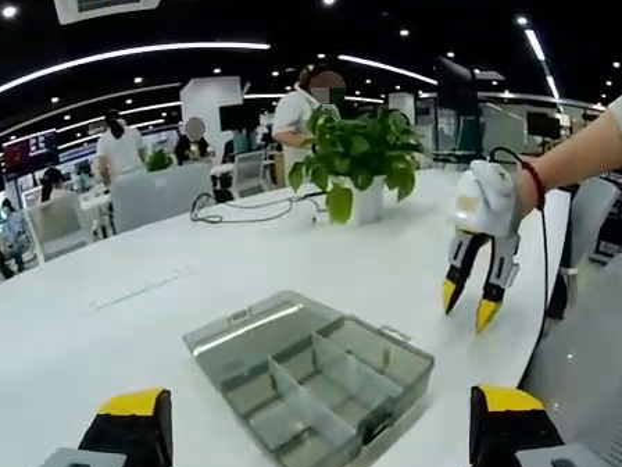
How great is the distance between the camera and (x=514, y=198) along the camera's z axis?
24.2cm

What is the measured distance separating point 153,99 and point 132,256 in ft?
19.568

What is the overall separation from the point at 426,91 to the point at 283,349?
6.285 metres

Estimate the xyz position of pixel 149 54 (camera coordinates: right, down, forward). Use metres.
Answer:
(-2.621, -2.987, 3.589)

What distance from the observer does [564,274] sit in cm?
79.9

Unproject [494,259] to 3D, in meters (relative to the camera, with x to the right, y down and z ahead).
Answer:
(0.212, 0.025, 0.290)

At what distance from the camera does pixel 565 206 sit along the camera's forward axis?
0.902 meters

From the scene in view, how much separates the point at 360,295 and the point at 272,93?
5.865 m

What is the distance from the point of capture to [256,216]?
93.7 cm

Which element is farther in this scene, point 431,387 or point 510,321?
point 510,321

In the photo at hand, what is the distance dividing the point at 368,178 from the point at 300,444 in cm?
61.7

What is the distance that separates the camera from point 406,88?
17.109 ft

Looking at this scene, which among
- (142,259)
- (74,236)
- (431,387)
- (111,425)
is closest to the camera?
(111,425)

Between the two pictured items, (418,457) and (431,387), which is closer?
(418,457)

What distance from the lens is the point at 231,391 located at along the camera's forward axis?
8.91 inches

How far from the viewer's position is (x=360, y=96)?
5261 millimetres

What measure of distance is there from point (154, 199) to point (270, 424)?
1.094 metres

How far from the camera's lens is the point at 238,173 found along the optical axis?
2.972m

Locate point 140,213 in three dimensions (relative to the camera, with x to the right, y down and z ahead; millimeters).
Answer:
(-684, -96, 1039)

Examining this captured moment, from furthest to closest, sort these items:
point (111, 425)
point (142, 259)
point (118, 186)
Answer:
point (118, 186) > point (142, 259) > point (111, 425)

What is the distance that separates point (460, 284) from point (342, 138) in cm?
48.6

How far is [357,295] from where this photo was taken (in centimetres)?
43.0

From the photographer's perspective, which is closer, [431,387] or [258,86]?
[431,387]
